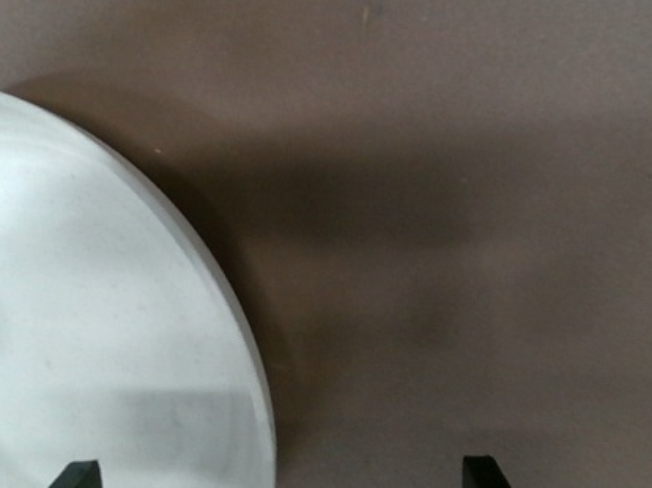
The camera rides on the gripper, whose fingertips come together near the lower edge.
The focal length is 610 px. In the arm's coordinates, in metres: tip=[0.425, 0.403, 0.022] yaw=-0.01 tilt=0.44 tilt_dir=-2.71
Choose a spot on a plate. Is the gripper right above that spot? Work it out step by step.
Plate: pixel (21, 340)
Going straight down, the gripper lands at: (315, 426)
Gap right in the image ≈ -0.112 m
Gap up in the image ≈ 0.011 m
Image right, in the arm's axes = (cos(yaw), sin(yaw)) = (cos(-0.01), sin(-0.01)) = (1.000, -0.010)
Image up, in the arm's axes = (-sin(yaw), cos(yaw)) = (0.010, 1.000)
Move = gap right × image right + gap up × image up = -0.112 × (1.000, -0.010) + 0.011 × (0.010, 1.000) = (-0.112, 0.012) m
Goal = tip + move = (0.425, 0.403) + (-0.112, 0.012) = (0.313, 0.415) m
Length of the move = √((-0.112)² + 0.012²) = 0.113 m
Lined up (within 0.02 m)? 0.113 ≥ 0.02, so no
